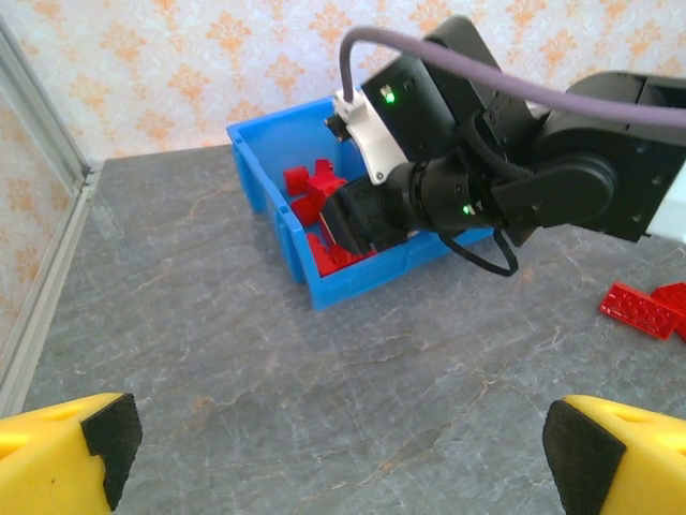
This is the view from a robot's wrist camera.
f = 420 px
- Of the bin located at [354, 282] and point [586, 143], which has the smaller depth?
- point [586, 143]
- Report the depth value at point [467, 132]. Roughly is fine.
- approximately 23 centimetres
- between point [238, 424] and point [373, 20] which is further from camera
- point [373, 20]
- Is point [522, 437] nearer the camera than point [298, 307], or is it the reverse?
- point [522, 437]
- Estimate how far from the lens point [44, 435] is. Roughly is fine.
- approximately 7 centimetres
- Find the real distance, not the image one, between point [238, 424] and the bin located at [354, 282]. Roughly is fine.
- approximately 17 centimetres
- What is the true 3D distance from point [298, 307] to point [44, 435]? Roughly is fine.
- approximately 40 centimetres
